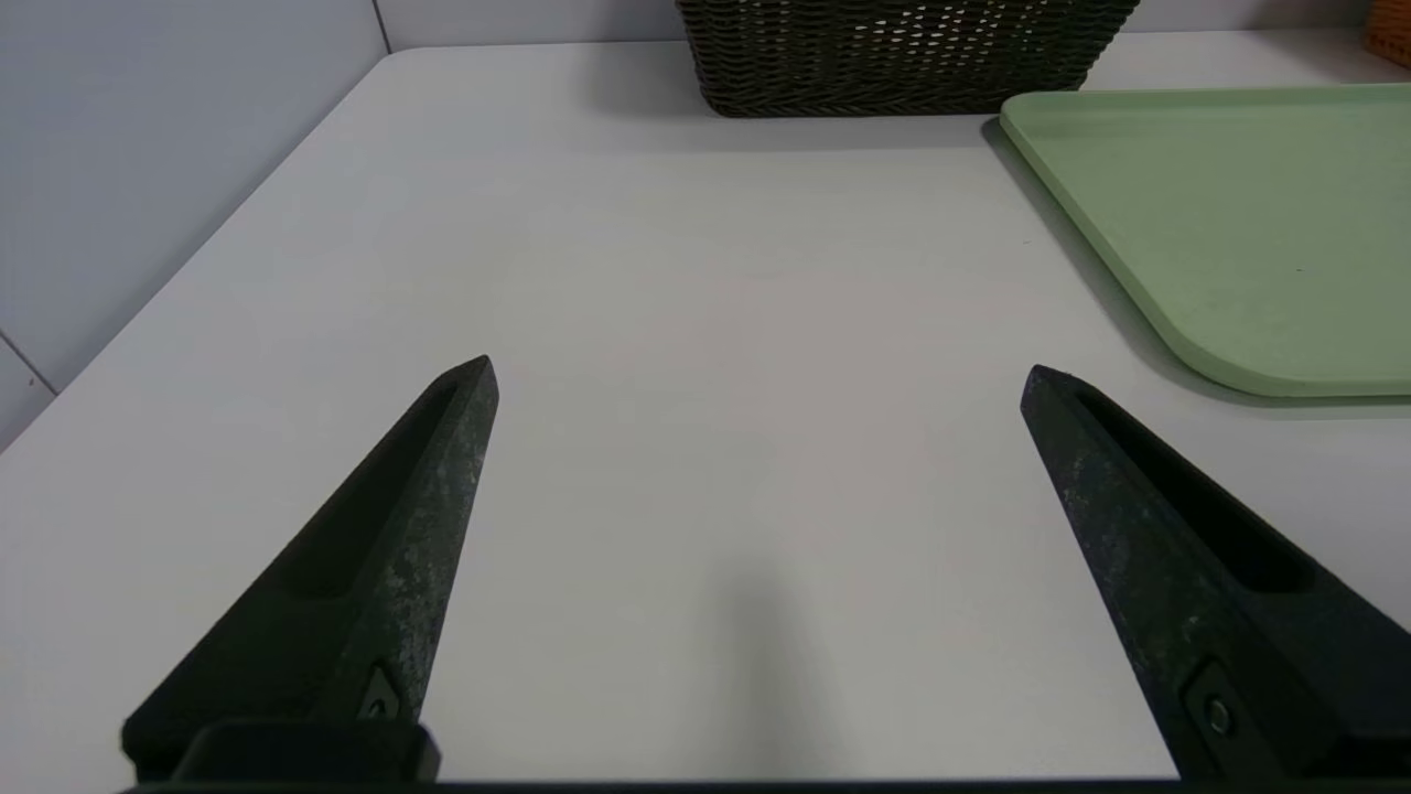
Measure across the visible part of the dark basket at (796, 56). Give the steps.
Real span ≈ 23.9 cm
Opposite edges: (695, 58), (1096, 58)
Span in pixels = 1096 - 695 = 401 px
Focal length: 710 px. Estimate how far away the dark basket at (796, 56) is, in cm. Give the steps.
Distance = focal length * real span / span in pixels = 710 * 23.9 / 401 = 42.3 cm
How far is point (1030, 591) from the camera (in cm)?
19.7
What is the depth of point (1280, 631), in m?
0.068
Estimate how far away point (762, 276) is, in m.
0.317
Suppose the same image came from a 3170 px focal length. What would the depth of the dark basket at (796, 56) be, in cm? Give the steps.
Distance = focal length * real span / span in pixels = 3170 * 23.9 / 401 = 188.9 cm
